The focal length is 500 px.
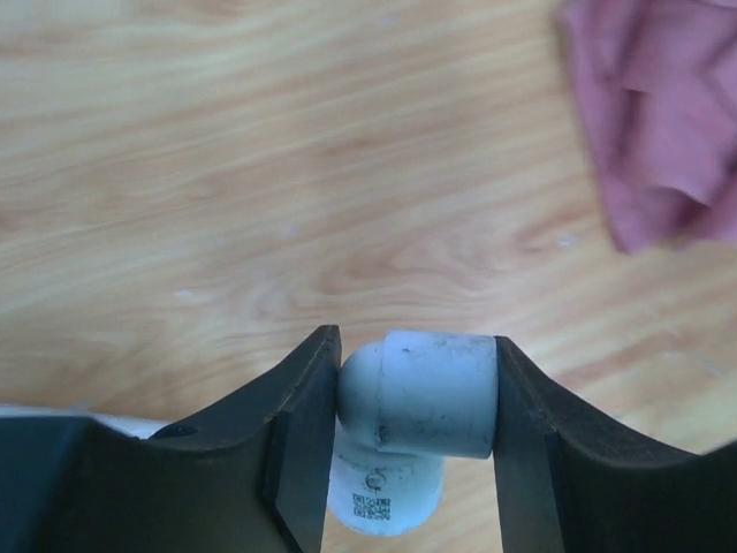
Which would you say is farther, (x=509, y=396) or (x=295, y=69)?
(x=295, y=69)

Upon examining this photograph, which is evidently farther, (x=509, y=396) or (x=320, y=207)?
(x=320, y=207)

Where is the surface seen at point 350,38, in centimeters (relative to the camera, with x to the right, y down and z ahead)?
(-0.9, -12.7, 26.7)

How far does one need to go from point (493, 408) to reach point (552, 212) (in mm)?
198

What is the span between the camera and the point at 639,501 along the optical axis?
46 millimetres

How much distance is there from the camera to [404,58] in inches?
10.65

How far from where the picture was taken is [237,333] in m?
0.278

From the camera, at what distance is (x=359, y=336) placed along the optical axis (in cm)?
28.4

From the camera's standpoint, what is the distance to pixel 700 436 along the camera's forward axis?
311mm

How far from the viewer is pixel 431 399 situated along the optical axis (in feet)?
0.397

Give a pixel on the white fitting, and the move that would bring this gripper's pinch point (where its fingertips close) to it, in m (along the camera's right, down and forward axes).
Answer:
(428, 398), offset (0.000, 0.010, -0.027)

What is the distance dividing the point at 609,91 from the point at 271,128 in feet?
0.618

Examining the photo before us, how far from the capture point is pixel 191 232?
27.0 centimetres

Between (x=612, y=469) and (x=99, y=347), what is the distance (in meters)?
0.278

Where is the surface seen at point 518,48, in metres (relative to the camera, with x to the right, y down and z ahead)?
(0.085, -0.129, 0.275)

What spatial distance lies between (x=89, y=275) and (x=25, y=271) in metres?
0.029

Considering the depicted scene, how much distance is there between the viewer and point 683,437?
31.0cm
